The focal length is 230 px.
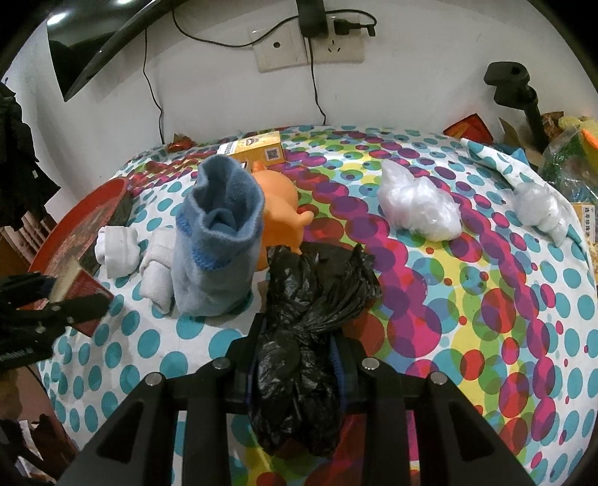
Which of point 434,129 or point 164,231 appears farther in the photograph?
point 434,129

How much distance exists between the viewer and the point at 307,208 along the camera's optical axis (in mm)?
204

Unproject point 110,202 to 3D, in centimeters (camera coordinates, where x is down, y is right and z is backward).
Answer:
(-11.4, -38.1, -34.9)

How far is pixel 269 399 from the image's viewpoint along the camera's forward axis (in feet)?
0.23

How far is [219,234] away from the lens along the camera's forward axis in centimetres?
7.8

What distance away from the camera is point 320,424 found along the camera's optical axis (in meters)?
0.06

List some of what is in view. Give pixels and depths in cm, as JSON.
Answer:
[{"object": "blue sock", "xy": [215, 239], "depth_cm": 7.8}, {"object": "orange toy", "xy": [278, 203], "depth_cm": 14.3}, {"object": "knotted black plastic bag", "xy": [310, 321], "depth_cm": 9.6}]

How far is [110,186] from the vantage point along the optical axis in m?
0.34

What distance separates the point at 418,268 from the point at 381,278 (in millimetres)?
28

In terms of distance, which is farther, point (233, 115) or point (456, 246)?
point (233, 115)

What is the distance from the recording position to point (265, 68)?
0.28 metres

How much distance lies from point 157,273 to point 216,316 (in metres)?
0.05

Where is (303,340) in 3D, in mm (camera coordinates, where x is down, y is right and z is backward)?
(33, 3, -90)

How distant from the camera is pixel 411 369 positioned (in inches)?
4.04

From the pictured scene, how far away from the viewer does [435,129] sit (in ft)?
0.93

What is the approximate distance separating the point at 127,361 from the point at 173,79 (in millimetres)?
491

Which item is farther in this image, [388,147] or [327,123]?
[327,123]

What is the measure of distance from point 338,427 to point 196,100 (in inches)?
20.33
